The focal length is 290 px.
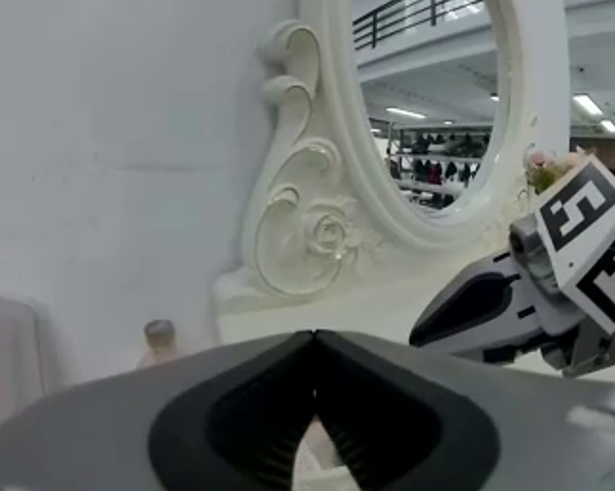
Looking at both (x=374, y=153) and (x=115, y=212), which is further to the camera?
(x=374, y=153)

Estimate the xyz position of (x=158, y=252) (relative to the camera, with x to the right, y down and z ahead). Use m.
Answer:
(-0.163, 0.011, 0.301)

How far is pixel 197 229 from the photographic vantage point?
1.026 ft

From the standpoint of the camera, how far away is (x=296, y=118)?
0.289m

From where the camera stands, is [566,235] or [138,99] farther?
[138,99]

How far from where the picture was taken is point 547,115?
0.569 meters

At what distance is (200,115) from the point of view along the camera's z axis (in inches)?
10.95

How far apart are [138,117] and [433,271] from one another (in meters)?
0.478

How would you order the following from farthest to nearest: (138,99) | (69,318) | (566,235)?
(69,318) → (138,99) → (566,235)

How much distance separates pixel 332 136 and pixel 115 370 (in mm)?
382

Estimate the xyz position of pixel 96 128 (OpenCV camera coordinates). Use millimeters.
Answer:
(-215, -110, 237)

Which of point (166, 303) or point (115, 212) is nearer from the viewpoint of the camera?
point (115, 212)

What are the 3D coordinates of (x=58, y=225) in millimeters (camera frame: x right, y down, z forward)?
(-257, -11, 246)

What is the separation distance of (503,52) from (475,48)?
10.896 feet

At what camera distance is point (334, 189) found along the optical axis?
0.334 m

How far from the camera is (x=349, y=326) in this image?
32.4 centimetres

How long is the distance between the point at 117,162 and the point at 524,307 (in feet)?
1.243

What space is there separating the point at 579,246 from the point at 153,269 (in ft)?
1.214

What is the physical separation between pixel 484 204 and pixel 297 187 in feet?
1.280

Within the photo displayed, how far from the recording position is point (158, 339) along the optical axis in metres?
0.265

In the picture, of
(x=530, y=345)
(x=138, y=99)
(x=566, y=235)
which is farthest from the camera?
(x=138, y=99)

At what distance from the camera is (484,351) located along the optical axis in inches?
7.27

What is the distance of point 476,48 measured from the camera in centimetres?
262.6
